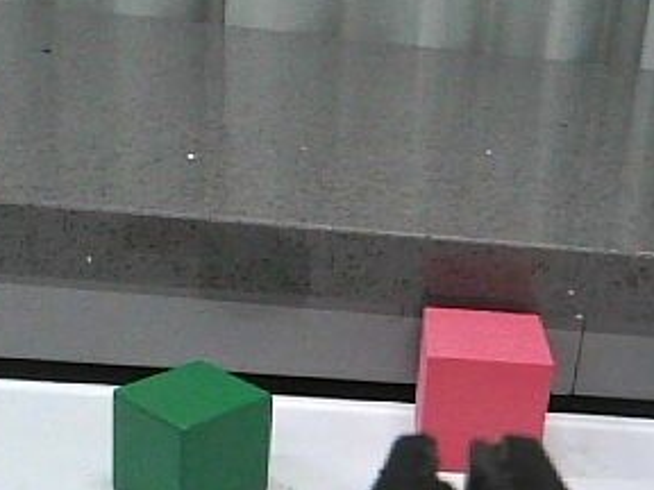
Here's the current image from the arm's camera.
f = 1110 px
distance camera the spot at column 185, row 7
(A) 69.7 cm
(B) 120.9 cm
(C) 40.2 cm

B

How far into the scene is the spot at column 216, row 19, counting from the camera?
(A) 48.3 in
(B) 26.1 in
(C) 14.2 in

A

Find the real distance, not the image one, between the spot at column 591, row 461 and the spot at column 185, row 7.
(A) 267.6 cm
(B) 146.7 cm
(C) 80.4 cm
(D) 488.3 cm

C

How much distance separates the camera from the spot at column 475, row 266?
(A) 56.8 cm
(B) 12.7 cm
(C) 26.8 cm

A

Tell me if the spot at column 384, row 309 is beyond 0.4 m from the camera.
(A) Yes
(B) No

A

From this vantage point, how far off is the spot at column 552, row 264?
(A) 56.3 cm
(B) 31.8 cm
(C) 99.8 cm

A

